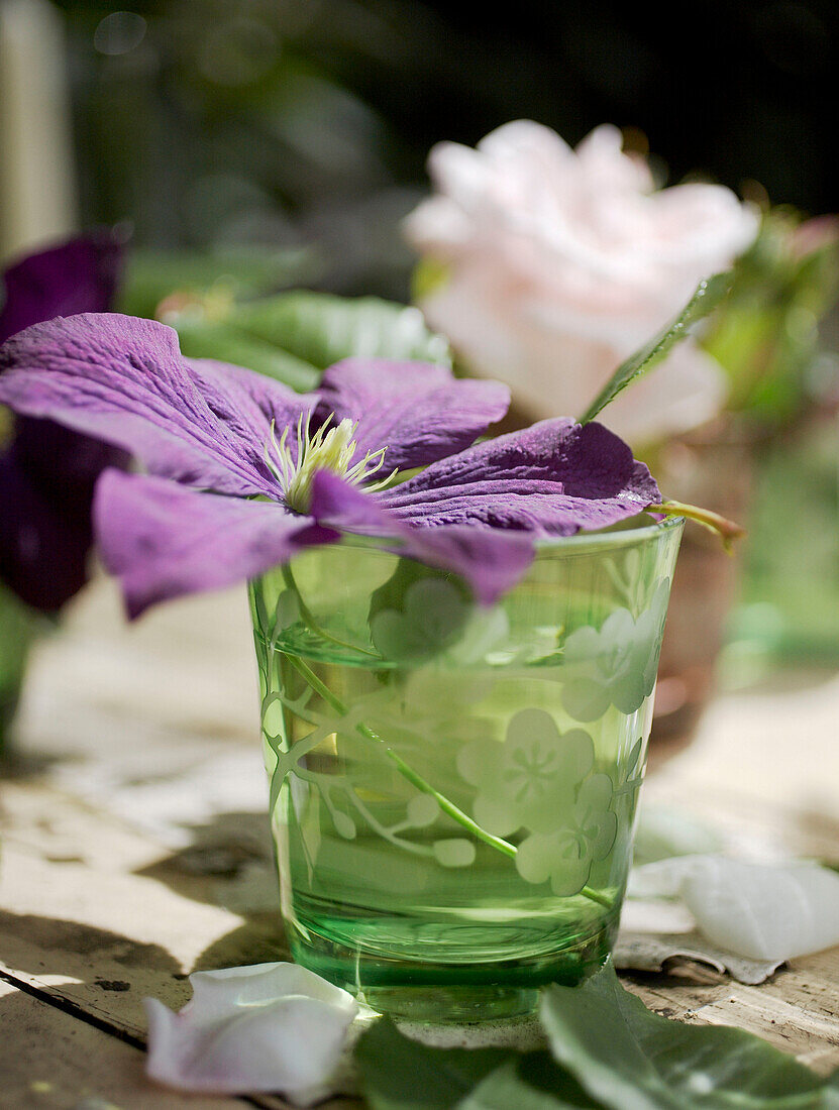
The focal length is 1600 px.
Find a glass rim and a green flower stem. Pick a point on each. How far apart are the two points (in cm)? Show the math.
Glass rim: pixel (540, 543), depth ≈ 27.8 cm
Green flower stem: pixel (419, 779), depth ≈ 29.0 cm
Offset in the image plane ≈ 4.8 cm
Depth offset = 29.0 - 27.8 = 1.2 cm
Straight-line distance = √(offset in the image plane² + depth offset²) = √(4.8² + 1.2²) = 4.9 cm
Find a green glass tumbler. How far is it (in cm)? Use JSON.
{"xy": [459, 764], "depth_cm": 28.8}
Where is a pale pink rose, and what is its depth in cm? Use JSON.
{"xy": [575, 269], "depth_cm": 41.5}
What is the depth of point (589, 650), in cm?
29.1
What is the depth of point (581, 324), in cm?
41.2
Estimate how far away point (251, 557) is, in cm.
25.4
